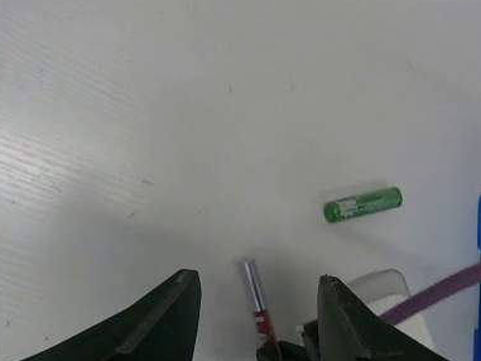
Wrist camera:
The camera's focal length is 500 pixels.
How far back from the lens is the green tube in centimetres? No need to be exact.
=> 42 centimeters
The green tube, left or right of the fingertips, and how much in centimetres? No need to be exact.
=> 10 centimeters right
